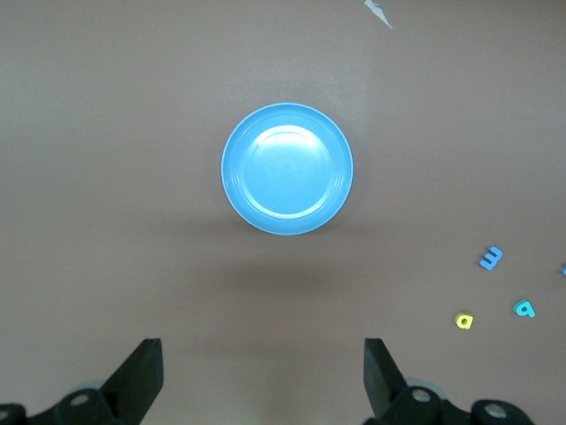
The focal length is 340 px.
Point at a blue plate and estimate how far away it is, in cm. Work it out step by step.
Location: (287, 164)
Endpoints: (240, 122), (334, 215)
Size in pixels = √((334 - 240)² + (215 - 122)²) = 132 px
Real size ≈ 19.8 cm
Distance from the camera = focal length × real size / size in pixels = 340 × 19.8 / 132 = 51.0 cm
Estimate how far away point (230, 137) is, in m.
0.505
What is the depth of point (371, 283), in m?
0.571
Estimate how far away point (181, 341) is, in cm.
59.0
